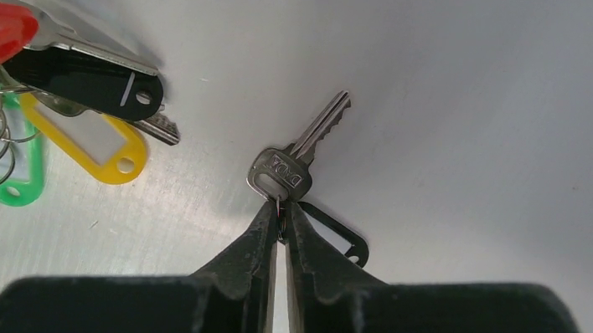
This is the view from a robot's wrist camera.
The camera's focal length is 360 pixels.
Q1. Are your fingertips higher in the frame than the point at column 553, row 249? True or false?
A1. true

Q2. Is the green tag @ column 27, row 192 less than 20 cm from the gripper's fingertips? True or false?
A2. true

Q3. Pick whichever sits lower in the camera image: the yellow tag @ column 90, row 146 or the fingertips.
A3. the fingertips

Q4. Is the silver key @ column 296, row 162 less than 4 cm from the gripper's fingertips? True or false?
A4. true

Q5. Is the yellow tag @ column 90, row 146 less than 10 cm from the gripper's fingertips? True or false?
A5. true

